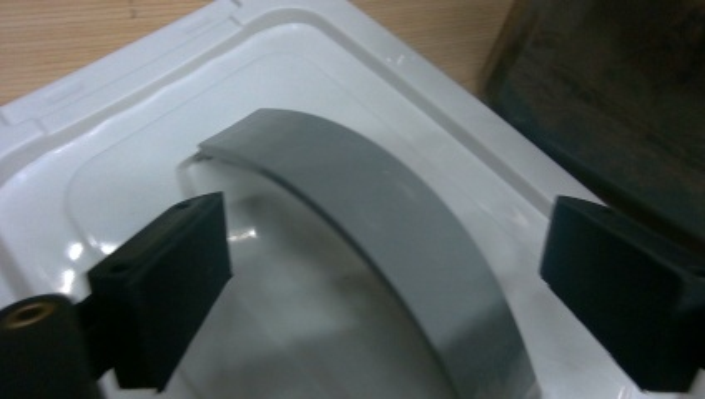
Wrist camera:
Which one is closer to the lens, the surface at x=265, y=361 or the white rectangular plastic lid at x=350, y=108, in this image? The surface at x=265, y=361
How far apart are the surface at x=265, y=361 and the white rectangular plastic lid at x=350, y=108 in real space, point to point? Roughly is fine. Approximately 10 cm
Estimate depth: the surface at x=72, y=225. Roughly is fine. Approximately 12 cm
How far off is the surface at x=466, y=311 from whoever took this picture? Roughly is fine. Approximately 8 cm
